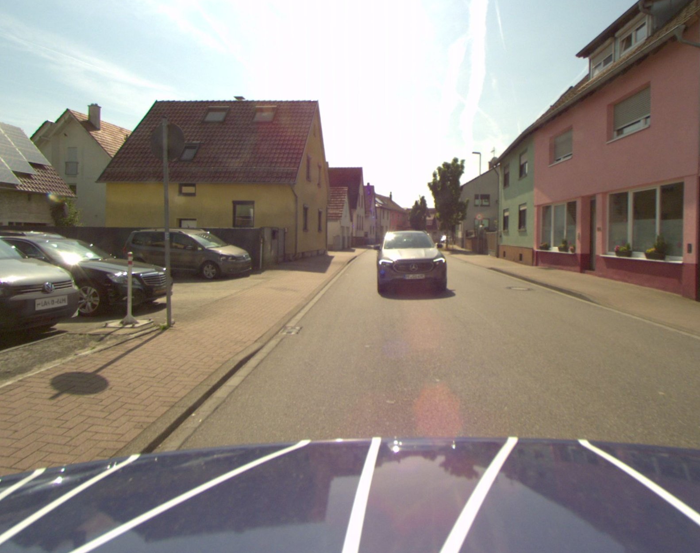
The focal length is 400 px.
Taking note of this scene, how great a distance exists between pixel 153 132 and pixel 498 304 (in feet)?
24.3

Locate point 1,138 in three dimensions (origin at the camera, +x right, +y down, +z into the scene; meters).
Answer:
(-19.36, -7.79, 23.30)

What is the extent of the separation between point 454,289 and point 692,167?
6.15 metres

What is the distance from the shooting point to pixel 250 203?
1893cm

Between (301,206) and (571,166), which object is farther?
(301,206)

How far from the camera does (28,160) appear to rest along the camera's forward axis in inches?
939

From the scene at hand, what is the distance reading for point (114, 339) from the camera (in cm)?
616

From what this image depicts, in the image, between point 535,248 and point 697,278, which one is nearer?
point 697,278

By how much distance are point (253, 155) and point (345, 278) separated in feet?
30.2

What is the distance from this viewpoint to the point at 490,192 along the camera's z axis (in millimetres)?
43174

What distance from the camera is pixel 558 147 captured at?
15.2m

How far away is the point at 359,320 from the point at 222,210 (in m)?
13.3

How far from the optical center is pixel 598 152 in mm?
11958

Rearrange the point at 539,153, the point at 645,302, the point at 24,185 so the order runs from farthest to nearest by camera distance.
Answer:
the point at 24,185
the point at 539,153
the point at 645,302

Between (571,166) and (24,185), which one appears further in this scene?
(24,185)

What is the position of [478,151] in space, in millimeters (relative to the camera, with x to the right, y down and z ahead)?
(10337, -9975, 30636)

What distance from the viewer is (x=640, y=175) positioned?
33.0ft

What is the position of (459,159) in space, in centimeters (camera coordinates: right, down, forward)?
(1046, -1105, 3636)

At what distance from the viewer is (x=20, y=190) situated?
2186 cm

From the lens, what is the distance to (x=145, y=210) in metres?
19.6

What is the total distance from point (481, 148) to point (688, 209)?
23395 mm

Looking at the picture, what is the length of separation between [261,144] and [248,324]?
15.3 metres

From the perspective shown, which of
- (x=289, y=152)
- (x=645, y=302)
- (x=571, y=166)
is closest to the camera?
(x=645, y=302)
